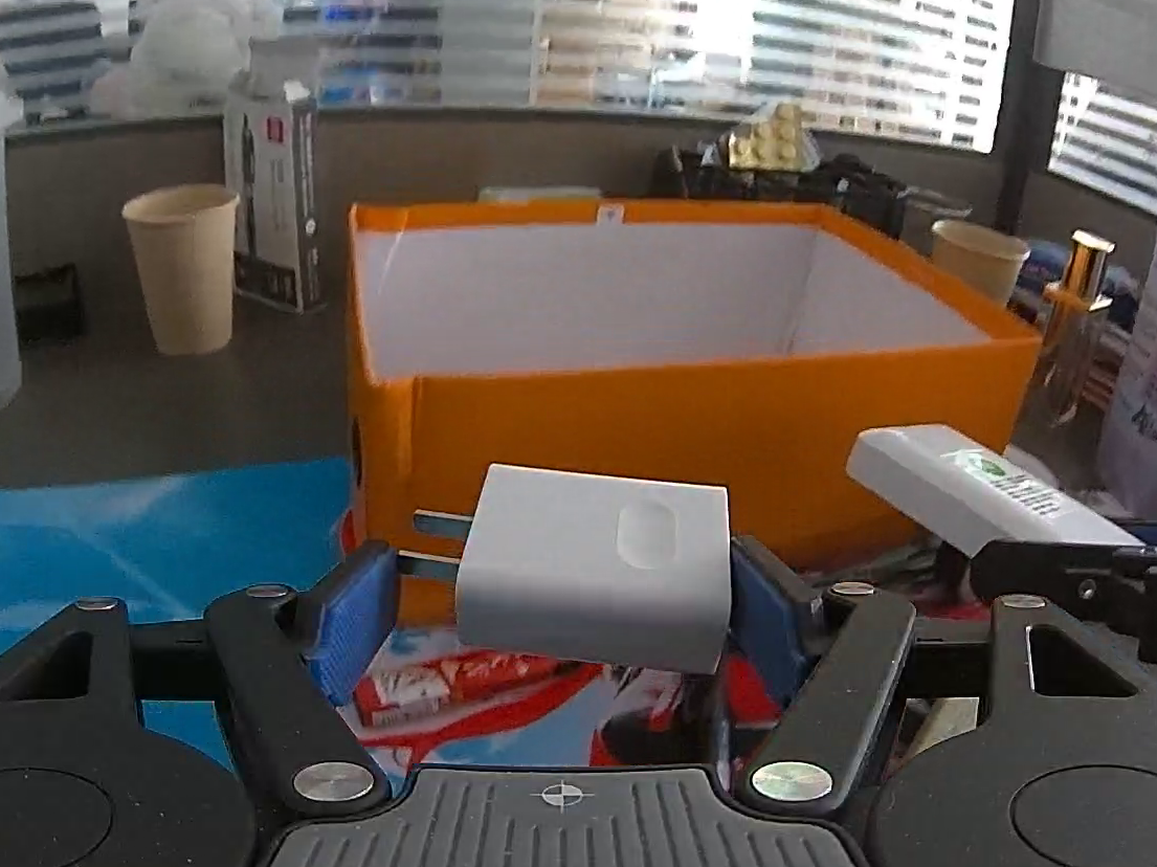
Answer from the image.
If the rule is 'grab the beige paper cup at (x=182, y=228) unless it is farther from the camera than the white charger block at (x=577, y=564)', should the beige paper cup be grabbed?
no
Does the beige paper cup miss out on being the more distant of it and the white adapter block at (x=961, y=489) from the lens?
no
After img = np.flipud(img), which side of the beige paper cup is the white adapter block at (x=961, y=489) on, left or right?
right
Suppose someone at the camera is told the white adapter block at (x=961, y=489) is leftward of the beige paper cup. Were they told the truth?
no
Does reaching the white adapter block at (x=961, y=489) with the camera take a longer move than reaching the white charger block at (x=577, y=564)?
yes
